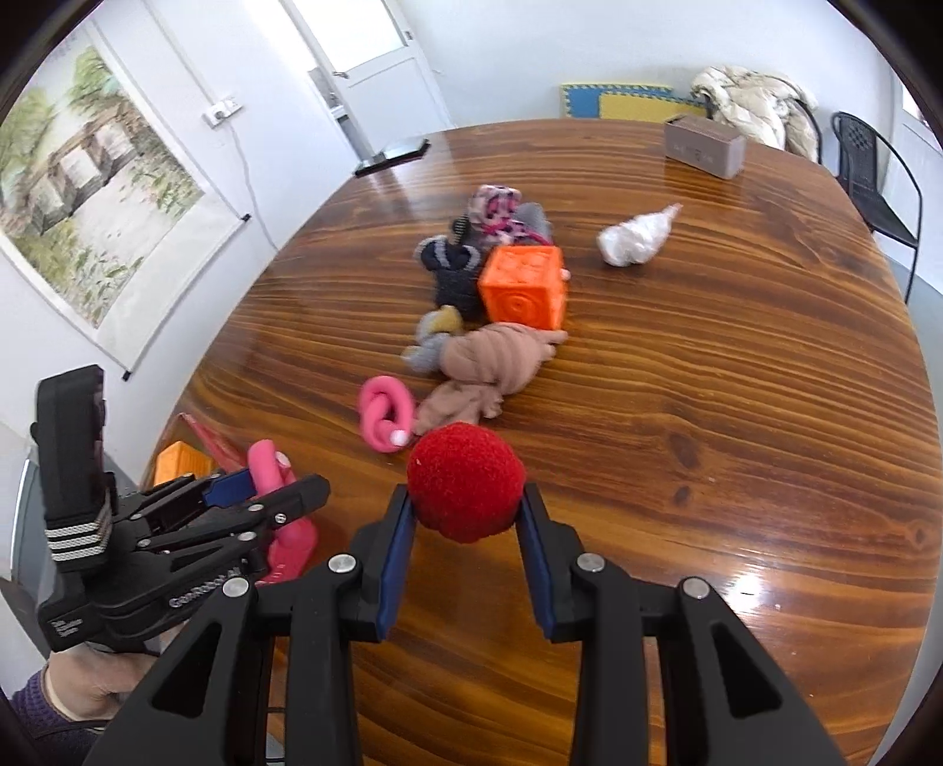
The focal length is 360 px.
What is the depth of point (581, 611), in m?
0.064
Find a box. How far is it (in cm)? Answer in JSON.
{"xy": [705, 145], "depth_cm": 27.8}
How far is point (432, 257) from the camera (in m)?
0.275
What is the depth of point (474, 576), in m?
0.196
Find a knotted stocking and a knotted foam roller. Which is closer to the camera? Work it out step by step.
Knotted stocking: pixel (490, 366), depth ≈ 22.3 cm
Knotted foam roller: pixel (386, 422), depth ≈ 25.0 cm
Compare the depths: 22.3 < 25.0
Answer: knotted stocking
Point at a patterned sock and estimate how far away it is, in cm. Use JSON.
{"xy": [495, 213], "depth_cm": 25.1}
